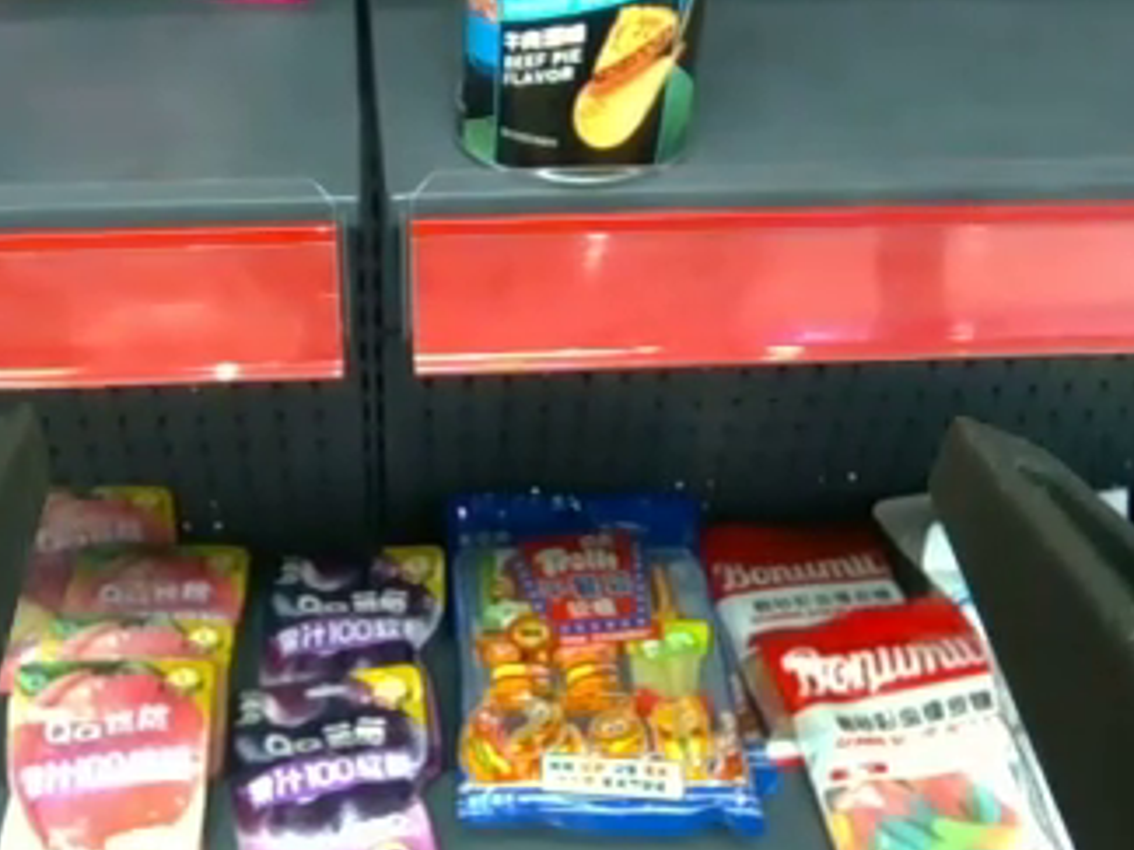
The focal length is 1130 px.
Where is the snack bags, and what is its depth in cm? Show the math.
Pixel: (341, 771)
Edge pixels: (232, 746), (439, 746)
Apparent span = 439 - 232 = 207 px
Physical span ~ 11.8 cm
Distance = focal length * physical span / apparent span = 1130 * 11.8 / 207 = 64.4 cm
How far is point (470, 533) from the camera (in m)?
0.72
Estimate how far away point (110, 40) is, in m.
0.38
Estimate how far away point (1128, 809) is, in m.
0.09
